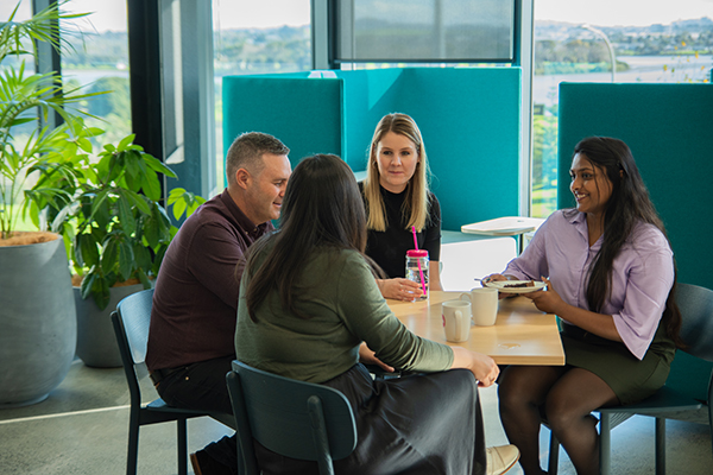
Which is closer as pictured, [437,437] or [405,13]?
[437,437]

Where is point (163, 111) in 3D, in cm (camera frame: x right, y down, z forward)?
(-111, -73, 416)

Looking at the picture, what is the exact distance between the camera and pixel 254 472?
61.7 inches

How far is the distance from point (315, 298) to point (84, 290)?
227 cm

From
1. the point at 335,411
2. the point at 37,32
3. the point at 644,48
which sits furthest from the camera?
the point at 644,48

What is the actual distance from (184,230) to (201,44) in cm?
275

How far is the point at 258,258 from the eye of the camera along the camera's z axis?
1568mm

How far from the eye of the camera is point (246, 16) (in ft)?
15.7

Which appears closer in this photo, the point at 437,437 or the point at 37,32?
the point at 437,437

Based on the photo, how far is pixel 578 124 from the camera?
2.65 metres

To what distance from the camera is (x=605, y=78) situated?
14.7 ft

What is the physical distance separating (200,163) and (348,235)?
10.3ft

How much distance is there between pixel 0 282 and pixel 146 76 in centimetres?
165

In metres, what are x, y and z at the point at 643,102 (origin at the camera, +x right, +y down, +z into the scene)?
(1.02, -0.48, 2.57)

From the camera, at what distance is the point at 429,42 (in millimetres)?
4672

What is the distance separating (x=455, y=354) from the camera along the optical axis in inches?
64.3

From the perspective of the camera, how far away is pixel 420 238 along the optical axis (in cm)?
256

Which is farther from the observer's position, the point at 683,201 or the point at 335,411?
the point at 683,201

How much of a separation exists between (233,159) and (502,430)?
1.49 m

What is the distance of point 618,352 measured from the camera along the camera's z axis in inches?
80.2

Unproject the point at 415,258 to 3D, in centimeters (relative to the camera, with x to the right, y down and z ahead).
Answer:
(18, 6, 218)

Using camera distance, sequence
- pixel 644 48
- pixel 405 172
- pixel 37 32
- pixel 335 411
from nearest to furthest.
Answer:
pixel 335 411, pixel 405 172, pixel 37 32, pixel 644 48

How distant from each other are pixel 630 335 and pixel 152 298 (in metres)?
1.36
